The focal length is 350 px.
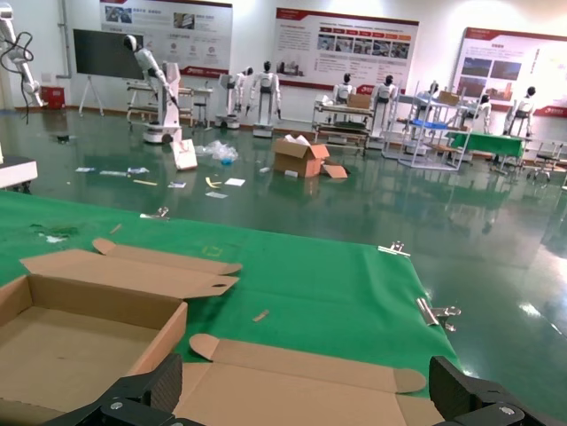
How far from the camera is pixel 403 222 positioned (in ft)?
10.780

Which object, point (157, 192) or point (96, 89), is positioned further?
point (96, 89)

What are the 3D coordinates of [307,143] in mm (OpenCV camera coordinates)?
(280, -895, 4328)

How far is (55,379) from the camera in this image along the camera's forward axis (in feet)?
1.259

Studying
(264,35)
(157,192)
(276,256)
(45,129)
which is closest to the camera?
(276,256)

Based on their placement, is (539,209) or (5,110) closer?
(539,209)

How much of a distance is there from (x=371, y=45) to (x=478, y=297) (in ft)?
17.105

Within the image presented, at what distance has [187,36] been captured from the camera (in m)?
6.204

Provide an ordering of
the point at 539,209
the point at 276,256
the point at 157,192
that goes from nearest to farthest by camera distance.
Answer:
the point at 276,256 < the point at 157,192 < the point at 539,209

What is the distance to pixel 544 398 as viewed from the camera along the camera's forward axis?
1.381m

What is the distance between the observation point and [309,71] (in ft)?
20.602

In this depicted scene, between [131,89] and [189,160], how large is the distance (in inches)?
127.51

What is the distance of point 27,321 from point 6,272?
0.523ft

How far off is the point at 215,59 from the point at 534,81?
18.082ft

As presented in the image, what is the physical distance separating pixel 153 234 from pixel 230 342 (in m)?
0.402

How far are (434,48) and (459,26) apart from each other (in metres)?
0.496

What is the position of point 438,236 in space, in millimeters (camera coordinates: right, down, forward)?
(1342, 185, 3022)

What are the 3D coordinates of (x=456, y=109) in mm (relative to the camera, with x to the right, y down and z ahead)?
(2760, -1702, 5553)

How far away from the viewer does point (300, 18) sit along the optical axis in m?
6.010

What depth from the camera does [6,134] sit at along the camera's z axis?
15.564 ft

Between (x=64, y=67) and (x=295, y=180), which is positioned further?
(x=64, y=67)

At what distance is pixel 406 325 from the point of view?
1.784 ft

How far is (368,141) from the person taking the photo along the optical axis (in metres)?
6.294
